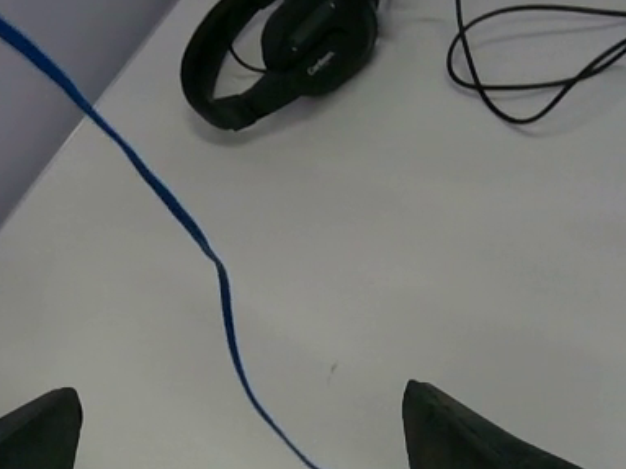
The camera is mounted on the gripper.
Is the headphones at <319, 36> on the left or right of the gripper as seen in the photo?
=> right
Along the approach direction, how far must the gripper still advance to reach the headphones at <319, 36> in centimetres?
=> 36.6cm
